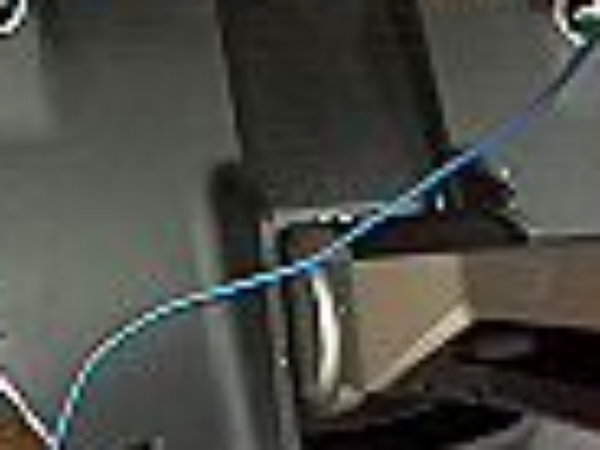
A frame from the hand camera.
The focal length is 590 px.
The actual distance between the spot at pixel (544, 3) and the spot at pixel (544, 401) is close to 468 millimeters.
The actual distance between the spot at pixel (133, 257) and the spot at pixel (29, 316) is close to 75 millimeters.
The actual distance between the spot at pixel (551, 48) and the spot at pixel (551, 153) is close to 106 millimeters.
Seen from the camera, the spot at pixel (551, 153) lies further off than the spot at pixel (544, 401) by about 314 millimeters.
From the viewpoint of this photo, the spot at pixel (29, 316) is 360 millimeters away.
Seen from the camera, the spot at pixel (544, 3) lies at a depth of 591 millimeters.
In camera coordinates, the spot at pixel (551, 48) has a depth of 585 millimeters.
